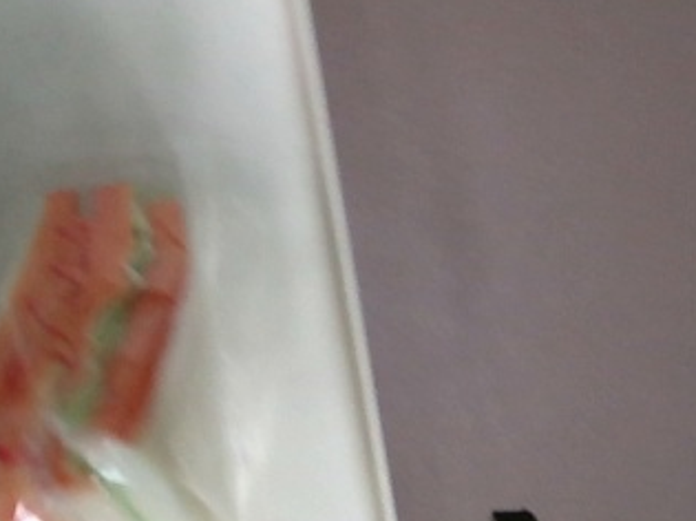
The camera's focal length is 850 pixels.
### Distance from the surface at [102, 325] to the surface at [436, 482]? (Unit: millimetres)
approx. 143mm

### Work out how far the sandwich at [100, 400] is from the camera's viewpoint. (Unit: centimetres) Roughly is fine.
approx. 19cm

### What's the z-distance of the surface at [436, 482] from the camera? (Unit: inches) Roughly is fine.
approx. 12in

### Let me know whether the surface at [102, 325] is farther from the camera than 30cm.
nope

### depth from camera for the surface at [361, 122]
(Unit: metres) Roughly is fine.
approx. 0.28m

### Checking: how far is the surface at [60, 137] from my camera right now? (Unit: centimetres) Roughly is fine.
approx. 26cm

